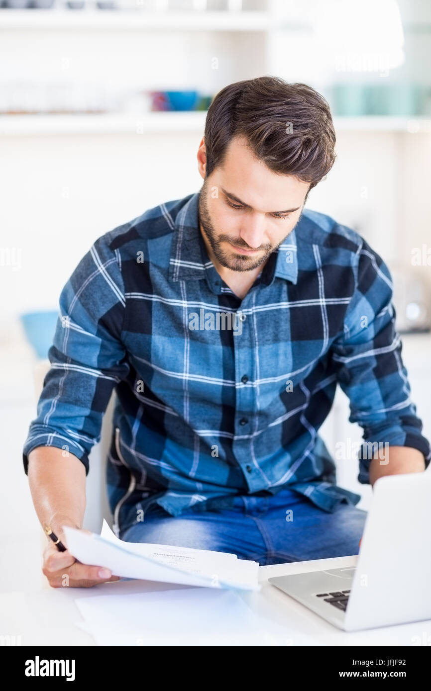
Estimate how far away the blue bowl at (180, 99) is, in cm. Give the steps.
Edge pixels: (165, 99), (200, 98)
Real span ≈ 7.0 cm
Span in pixels = √((200 − 165)² + (99 − 98)²) = 35 px
Focal length ≈ 1540 px
Depth = focal length × real span / span in pixels = 1540 × 7.0 / 35 = 308.0 cm
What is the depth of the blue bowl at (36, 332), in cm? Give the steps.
Edge pixels: (39, 310), (40, 360)
Real span ≈ 9.6 cm
Span in pixels = √((40 − 39)² + (360 − 310)²) = 50 px
Depth = focal length × real span / span in pixels = 1540 × 9.6 / 50 = 295.7 cm
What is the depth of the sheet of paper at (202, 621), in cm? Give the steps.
Edge pixels: (85, 626), (282, 628)
Real span ≈ 22.9 cm
Span in pixels = √((282 − 85)² + (628 − 626)²) = 197 px
Depth = focal length × real span / span in pixels = 1540 × 22.9 / 197 = 179.0 cm
